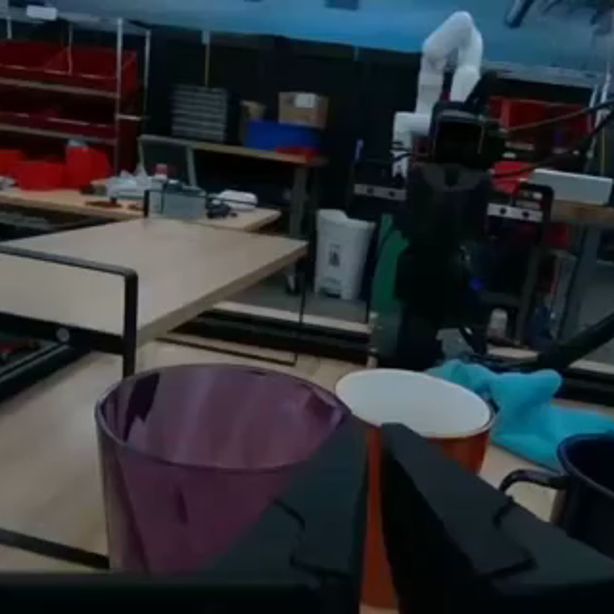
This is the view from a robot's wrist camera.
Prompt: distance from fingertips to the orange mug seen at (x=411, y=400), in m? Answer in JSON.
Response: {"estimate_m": 0.256}

